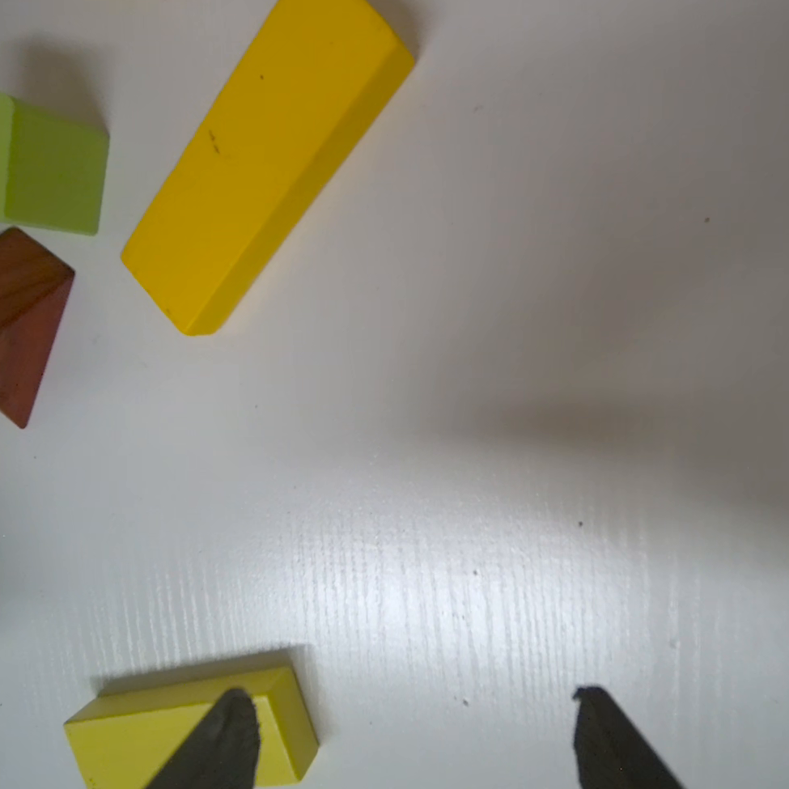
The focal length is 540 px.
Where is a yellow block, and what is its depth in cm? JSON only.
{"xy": [326, 64], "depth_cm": 12.7}
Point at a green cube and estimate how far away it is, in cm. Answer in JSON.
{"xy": [13, 162], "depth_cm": 14.2}
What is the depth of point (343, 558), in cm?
16.4
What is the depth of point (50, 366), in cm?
18.4
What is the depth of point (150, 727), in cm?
17.8
